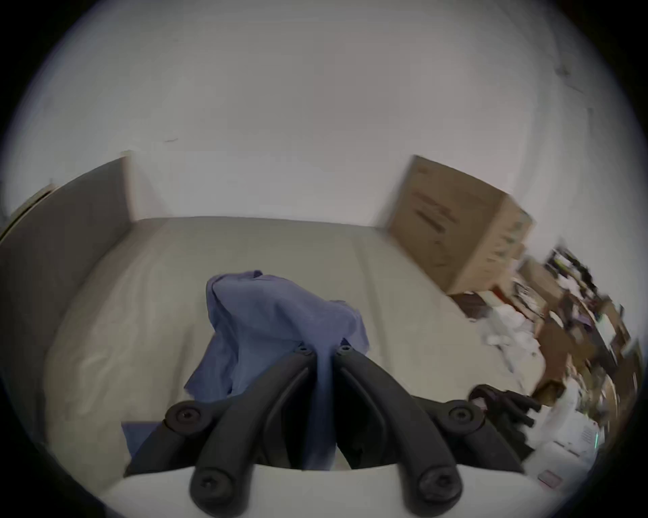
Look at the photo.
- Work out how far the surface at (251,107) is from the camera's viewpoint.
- 61.3 cm
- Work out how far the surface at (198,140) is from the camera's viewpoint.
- 63.0 cm
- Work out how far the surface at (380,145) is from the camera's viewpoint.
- 84.7 cm
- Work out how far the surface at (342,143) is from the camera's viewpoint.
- 80.9 cm
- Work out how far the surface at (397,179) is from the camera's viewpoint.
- 98.7 cm
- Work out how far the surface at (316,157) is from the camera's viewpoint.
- 82.6 cm
